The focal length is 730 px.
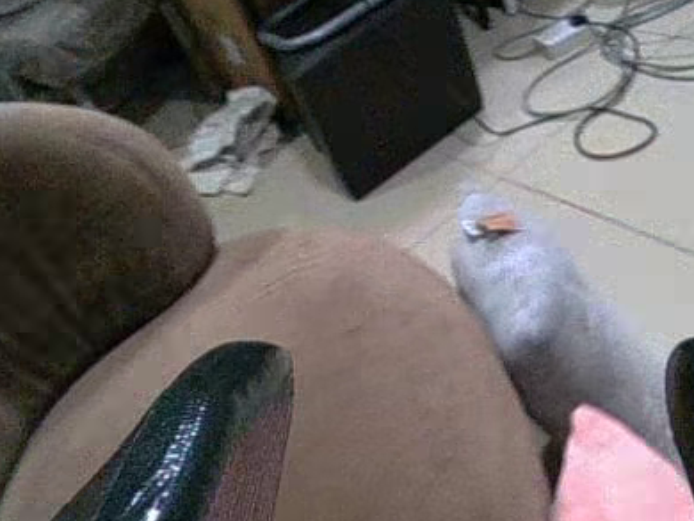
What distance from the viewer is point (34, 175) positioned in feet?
2.576

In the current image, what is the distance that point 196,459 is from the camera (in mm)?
69

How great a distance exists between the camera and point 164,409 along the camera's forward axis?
7.8 cm

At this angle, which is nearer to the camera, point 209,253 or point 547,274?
point 547,274

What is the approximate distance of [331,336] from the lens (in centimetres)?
67.3

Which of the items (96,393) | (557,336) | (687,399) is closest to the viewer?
(687,399)

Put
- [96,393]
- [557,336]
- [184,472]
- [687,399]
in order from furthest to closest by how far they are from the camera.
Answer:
[96,393], [557,336], [687,399], [184,472]

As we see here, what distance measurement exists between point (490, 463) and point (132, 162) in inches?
20.34

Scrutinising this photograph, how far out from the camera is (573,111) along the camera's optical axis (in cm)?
147.0

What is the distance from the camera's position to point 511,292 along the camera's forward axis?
0.679 m

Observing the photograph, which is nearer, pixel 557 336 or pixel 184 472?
pixel 184 472

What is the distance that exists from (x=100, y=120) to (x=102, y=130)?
0.020 meters

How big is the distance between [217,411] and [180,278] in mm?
815

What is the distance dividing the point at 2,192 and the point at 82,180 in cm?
7.5

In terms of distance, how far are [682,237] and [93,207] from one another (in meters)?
0.848

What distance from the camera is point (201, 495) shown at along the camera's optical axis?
2.60 inches

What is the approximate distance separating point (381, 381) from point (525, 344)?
136mm

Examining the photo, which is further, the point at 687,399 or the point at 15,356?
the point at 15,356

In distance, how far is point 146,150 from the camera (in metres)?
0.848

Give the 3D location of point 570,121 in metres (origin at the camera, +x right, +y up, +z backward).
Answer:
(0.448, 0.278, -1.449)

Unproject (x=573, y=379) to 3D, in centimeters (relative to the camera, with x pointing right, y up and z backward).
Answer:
(21.7, -11.5, -67.8)

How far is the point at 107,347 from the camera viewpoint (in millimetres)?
854

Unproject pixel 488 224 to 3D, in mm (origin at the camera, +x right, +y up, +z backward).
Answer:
(147, 36, -752)
